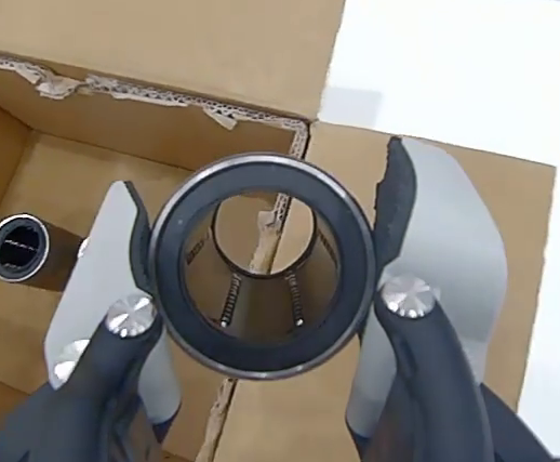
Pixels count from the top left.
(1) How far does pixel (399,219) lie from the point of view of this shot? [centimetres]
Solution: Roughly 9.4 centimetres from the viewpoint.
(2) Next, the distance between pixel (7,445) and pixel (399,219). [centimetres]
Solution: Straight line: 7.2 centimetres.
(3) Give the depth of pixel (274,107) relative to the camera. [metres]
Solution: 0.277 metres.
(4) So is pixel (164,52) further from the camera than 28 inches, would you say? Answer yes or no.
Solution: no
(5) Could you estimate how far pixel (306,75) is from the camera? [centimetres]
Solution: Close to 27.1 centimetres.
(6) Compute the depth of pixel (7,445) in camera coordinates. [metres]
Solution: Roughly 0.078 metres from the viewpoint.
